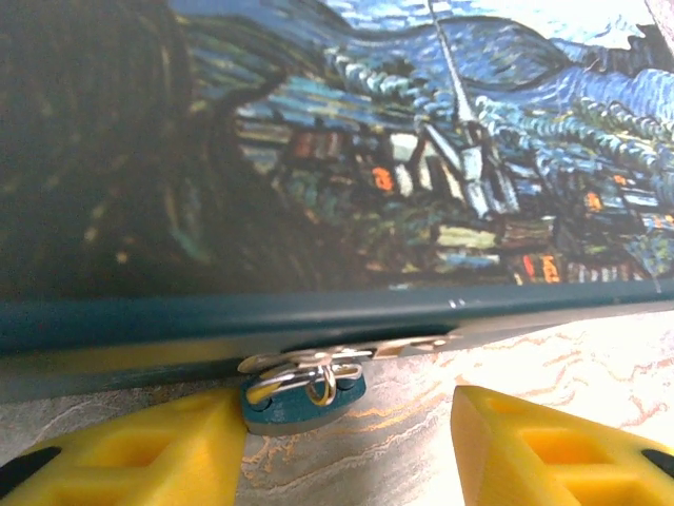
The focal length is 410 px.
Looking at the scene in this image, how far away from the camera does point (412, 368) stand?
12.5 cm

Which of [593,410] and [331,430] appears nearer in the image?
[331,430]

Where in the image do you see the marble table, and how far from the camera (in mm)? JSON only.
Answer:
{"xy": [421, 448], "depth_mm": 117}

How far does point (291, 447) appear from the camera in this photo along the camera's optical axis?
0.336 feet

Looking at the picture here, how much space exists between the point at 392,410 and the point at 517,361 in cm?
5.5

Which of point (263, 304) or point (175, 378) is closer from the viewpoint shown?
point (263, 304)

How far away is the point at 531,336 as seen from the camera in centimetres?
15.0

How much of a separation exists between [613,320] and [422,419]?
109 mm

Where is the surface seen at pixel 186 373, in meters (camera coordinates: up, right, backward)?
(-0.024, -0.030, -0.082)

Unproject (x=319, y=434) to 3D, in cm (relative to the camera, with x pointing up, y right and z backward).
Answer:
(-4.7, -0.4, -10.6)

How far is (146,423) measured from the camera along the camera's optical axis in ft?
0.239

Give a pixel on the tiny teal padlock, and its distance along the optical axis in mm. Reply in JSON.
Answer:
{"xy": [303, 401], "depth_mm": 90}

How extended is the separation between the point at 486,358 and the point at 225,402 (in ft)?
0.303

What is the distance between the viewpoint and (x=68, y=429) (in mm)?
85

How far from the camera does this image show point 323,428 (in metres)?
0.107

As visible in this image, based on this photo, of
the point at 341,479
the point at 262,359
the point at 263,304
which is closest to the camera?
the point at 263,304

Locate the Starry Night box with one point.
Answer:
(421, 158)

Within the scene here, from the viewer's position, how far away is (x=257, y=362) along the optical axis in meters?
0.078

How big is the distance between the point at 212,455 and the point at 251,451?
2.8 centimetres

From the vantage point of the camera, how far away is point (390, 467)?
0.111 metres
